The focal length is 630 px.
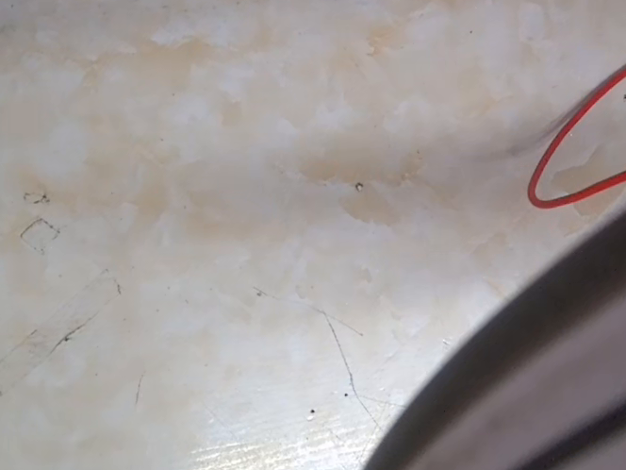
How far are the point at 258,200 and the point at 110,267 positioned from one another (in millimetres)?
72

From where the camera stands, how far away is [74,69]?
0.28 meters

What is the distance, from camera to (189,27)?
0.28m

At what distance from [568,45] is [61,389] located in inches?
11.07

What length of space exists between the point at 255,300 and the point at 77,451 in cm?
10.4

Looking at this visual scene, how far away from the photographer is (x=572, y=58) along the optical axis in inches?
11.91

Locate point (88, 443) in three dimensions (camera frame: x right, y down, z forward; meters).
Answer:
(-0.102, 0.090, 0.297)

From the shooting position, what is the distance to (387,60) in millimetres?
294

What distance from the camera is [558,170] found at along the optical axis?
1.006ft

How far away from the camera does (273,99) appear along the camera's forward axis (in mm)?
291

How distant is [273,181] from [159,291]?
70 millimetres

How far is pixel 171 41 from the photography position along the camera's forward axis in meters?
0.28

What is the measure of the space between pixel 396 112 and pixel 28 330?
190 millimetres

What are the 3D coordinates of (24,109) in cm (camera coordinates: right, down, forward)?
(-12.2, -5.0, 28.1)

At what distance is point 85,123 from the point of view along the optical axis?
0.932 ft

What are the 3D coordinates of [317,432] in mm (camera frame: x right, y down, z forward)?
(3, 90, 307)

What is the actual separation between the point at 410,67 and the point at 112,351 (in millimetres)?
184

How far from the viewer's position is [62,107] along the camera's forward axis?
0.28 m
